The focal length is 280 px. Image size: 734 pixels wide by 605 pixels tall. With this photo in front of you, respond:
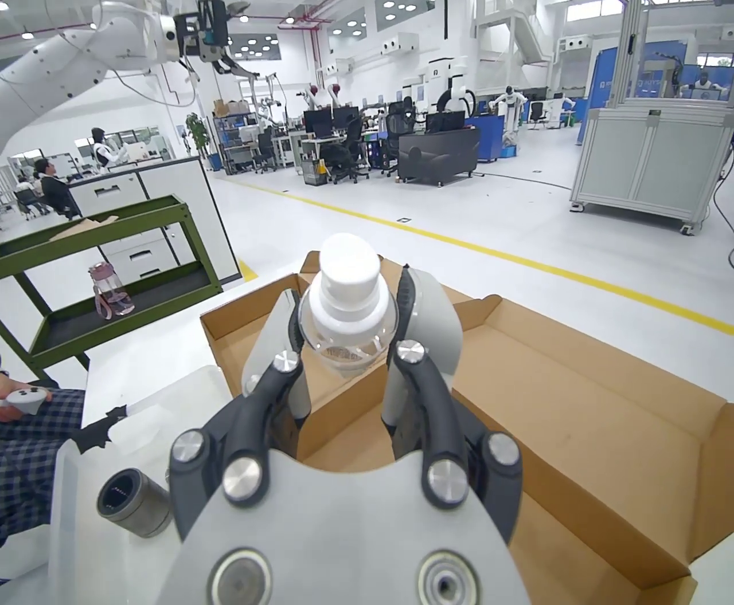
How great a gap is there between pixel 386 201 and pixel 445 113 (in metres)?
1.427

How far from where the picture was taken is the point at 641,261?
1.611m

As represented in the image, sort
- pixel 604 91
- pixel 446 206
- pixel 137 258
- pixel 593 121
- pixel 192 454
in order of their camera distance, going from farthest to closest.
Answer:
1. pixel 604 91
2. pixel 446 206
3. pixel 593 121
4. pixel 137 258
5. pixel 192 454

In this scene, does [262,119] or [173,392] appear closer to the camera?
[173,392]

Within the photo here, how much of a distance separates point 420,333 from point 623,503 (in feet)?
0.928

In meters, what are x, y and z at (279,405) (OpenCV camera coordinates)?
(-0.021, 0.032, 0.079)

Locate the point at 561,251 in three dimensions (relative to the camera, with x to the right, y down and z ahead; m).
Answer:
(1.461, -0.292, 1.840)

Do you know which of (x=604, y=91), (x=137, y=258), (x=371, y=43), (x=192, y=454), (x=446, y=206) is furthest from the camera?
(x=371, y=43)

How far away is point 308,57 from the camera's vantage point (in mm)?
6298

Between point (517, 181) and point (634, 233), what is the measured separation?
1856mm

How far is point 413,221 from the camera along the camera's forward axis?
2.649 meters

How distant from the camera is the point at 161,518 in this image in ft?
0.975

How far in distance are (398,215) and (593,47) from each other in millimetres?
6412

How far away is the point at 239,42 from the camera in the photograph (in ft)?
19.300

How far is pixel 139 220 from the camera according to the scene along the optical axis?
0.882 m

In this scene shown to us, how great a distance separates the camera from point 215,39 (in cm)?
46.6

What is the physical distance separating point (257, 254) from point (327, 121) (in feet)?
10.522

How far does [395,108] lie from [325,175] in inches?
59.52

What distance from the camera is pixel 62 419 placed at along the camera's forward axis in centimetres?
55.9

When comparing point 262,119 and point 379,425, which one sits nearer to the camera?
point 379,425

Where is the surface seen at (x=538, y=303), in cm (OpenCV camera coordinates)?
(97.6, 5.8, 139.5)

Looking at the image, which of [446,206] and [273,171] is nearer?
[446,206]

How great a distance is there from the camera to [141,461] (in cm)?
35.6
